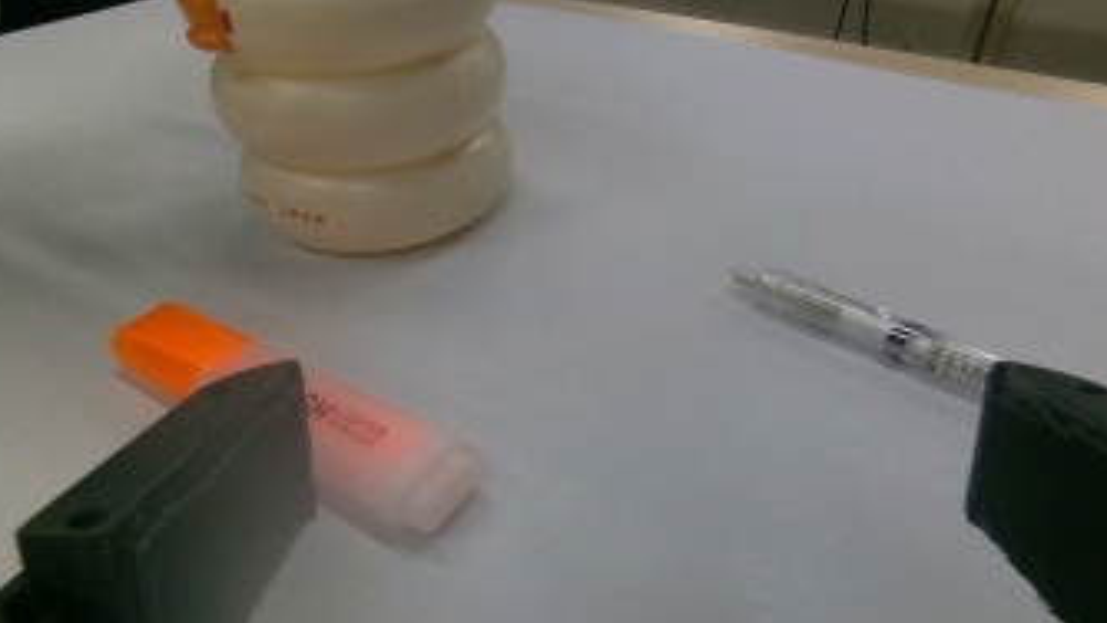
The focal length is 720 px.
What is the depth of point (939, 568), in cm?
15.5
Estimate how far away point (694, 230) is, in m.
0.27
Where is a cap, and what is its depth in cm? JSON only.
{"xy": [177, 346], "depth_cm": 19.7}
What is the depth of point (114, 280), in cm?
25.1
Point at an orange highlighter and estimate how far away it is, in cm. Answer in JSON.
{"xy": [396, 468], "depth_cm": 16.3}
